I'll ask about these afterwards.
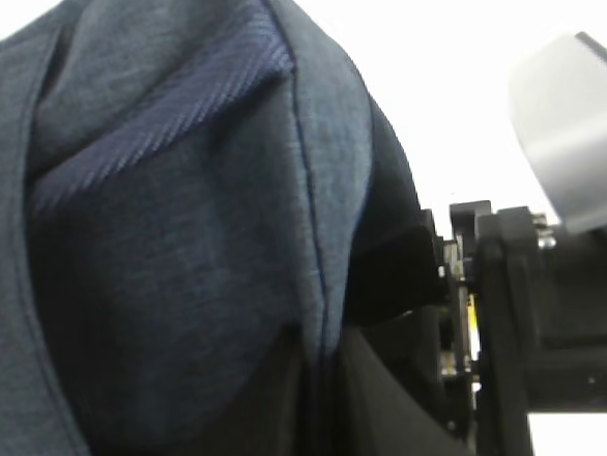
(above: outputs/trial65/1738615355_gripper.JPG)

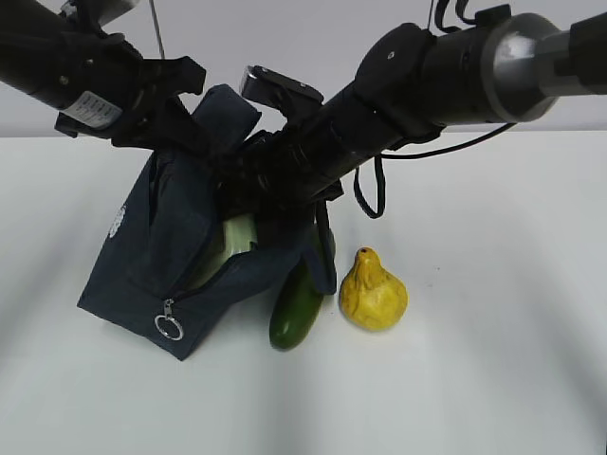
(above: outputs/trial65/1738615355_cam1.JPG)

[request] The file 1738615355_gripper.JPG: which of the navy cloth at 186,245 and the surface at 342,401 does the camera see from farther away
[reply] The navy cloth at 186,245
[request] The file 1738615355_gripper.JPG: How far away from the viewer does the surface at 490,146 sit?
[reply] 460 mm
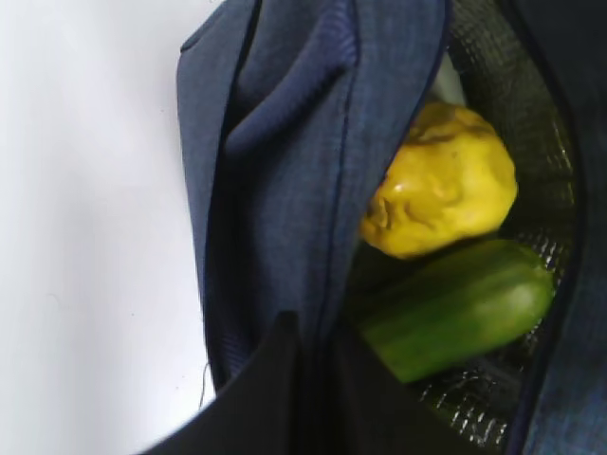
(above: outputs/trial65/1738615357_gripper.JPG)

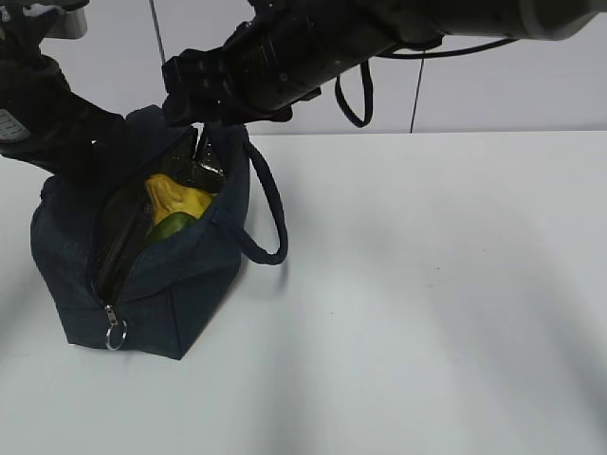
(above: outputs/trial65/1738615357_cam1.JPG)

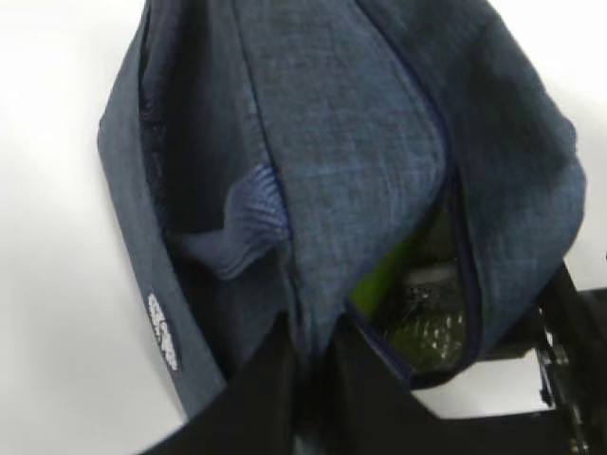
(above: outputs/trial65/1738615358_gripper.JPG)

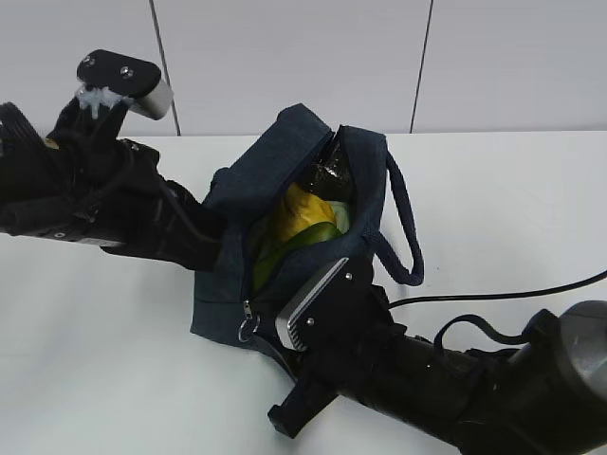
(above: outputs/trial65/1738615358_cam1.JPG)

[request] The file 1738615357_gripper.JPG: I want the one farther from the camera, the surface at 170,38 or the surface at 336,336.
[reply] The surface at 170,38
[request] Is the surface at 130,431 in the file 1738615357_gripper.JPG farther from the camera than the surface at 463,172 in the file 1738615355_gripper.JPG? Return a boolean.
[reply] False
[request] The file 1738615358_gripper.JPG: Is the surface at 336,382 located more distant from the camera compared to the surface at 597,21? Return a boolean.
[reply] False
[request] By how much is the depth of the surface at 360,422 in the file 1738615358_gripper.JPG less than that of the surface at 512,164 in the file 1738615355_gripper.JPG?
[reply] 396 mm
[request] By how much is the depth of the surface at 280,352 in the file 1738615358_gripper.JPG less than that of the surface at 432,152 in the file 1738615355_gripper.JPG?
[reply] 337 mm
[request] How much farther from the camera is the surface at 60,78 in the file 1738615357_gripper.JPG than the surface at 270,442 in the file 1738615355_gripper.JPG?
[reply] 251 mm
